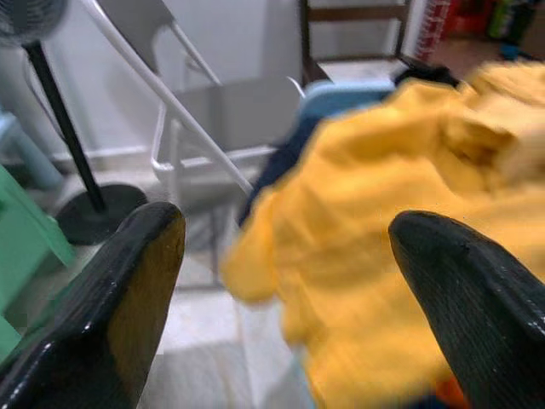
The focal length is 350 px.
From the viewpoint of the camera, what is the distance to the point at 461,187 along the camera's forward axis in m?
0.216

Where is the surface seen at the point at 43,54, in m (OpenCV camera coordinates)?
(-0.563, -0.368, 0.854)

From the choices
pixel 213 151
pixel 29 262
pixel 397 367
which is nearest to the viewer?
pixel 397 367

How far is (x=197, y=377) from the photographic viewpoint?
0.798 m

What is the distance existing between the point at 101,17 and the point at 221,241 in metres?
0.712

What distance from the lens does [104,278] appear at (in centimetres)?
6.2

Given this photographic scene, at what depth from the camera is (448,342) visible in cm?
7.7

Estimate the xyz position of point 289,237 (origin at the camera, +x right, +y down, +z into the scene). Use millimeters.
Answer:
(10, 20, 210)

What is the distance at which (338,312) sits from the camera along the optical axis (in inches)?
7.17

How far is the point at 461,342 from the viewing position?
7.2cm

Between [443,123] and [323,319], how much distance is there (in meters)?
0.159

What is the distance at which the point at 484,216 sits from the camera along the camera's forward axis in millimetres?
192

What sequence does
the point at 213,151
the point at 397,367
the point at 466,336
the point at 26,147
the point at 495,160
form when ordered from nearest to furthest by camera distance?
the point at 466,336 < the point at 397,367 < the point at 495,160 < the point at 213,151 < the point at 26,147

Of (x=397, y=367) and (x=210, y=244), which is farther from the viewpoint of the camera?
(x=210, y=244)

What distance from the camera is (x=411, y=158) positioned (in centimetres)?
22.9

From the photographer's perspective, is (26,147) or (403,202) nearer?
(403,202)

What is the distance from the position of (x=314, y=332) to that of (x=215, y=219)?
1007mm

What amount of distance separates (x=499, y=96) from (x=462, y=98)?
2.4 centimetres

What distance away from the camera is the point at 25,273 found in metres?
0.883

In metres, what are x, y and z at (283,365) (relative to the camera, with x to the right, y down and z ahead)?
(0.023, 0.367, 0.795)

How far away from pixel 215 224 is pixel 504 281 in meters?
1.118

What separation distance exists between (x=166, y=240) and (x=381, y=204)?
138 millimetres

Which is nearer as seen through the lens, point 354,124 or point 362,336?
point 362,336
